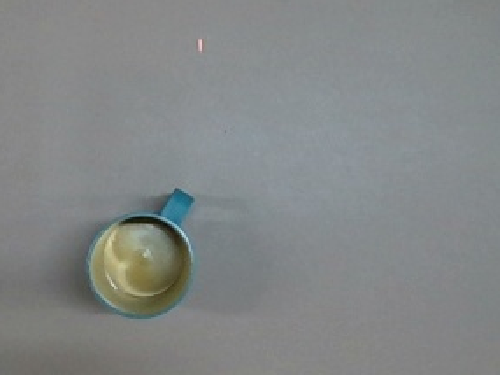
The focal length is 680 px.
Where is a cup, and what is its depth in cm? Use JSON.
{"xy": [141, 256], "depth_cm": 60.5}
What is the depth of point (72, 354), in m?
0.617
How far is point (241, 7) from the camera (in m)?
0.595
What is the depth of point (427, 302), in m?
0.608
